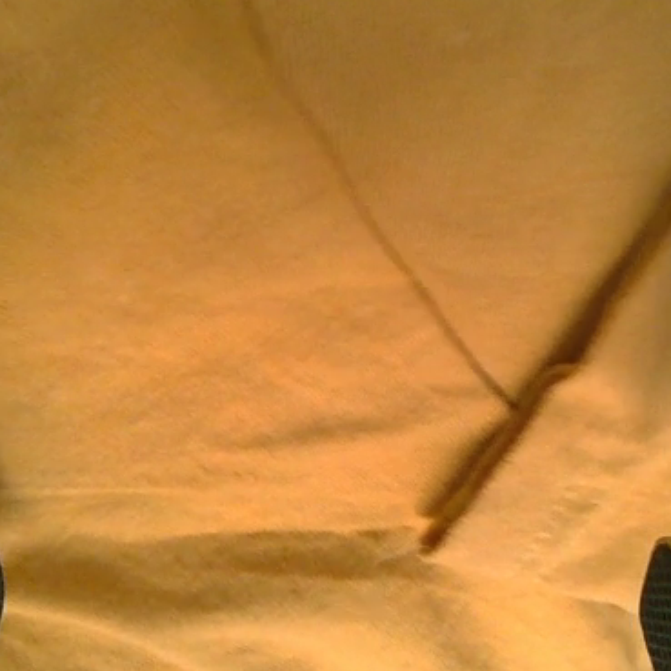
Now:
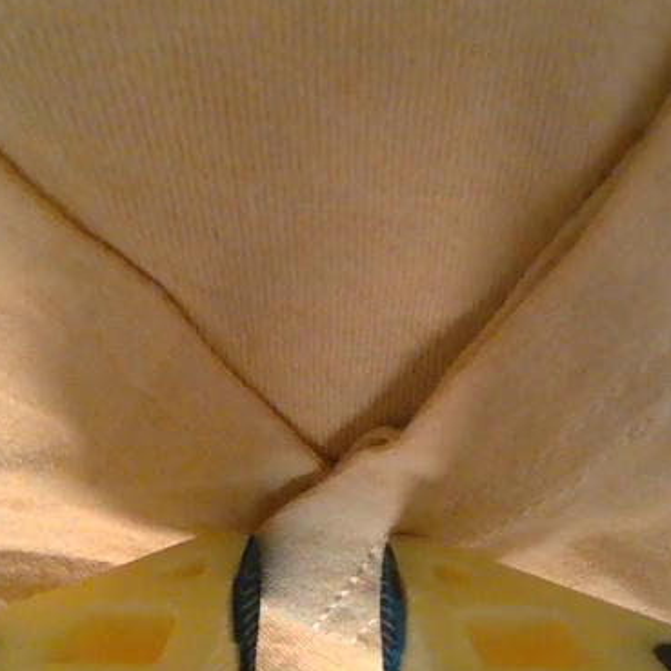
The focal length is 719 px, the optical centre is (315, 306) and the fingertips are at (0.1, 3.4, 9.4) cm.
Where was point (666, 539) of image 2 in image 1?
out of view
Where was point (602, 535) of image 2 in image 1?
out of view
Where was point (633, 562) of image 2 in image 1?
out of view
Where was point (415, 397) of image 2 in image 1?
[582, 335]
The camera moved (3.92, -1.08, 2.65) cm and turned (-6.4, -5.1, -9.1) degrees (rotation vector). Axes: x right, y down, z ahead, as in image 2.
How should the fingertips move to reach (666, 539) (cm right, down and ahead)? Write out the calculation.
Match in image 1: out of view, so can't triangulate
Depth by eye ≈ 10.0 cm
Right of the camera = (x − centre x) × depth ÷ focal length = (666 − 315) × 10.0 ÷ 719 = 4.9 cm
Down from the camera = (y − centre y) × depth ÷ focal length = (539 − 306) × 10.0 ÷ 719 = 3.2 cm
From the fingertips = (right, down, depth) − fingertips = (4.9, 3.2, 10.0) − (0.1, 3.4, 9.4) = (4.8, -0.2, 0.6) cm
Would closing now pinch that exact spot? maybe
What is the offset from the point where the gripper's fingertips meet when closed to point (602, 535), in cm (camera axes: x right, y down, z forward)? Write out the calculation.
Match in image 1: out of view, so can't triangulate
Depth by eye ≈ 9.8 cm
Right of the camera = (x − centre x) × depth ÷ focal length = (602 − 315) × 9.8 ÷ 719 = 3.9 cm
Down from the camera = (y − centre y) × depth ÷ focal length = (535 − 306) × 9.8 ÷ 719 = 3.1 cm
From the fingertips = (right, down, depth) − fingertips = (3.9, 3.1, 9.8) − (0.1, 3.4, 9.4) = (3.8, -0.3, 0.4) cm
Would closing now pinch that exact spot? maybe
